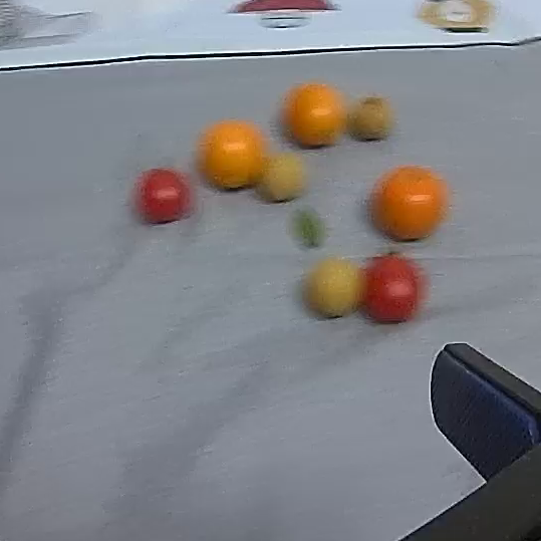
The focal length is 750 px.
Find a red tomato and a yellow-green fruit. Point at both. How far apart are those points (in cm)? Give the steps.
Red tomato: at (392, 284), depth ≈ 34.2 cm
Yellow-green fruit: at (336, 279), depth ≈ 35.4 cm
Gap in the image plane ≈ 2.5 cm
Depth gap = 35.4 - 34.2 = 1.2 cm
Straight-line distance = √(gap in the image plane² + depth gap²) = √(2.5² + 1.2²) = 2.8 cm
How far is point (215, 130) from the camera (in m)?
0.44
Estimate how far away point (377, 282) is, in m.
0.35
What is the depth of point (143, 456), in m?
0.30
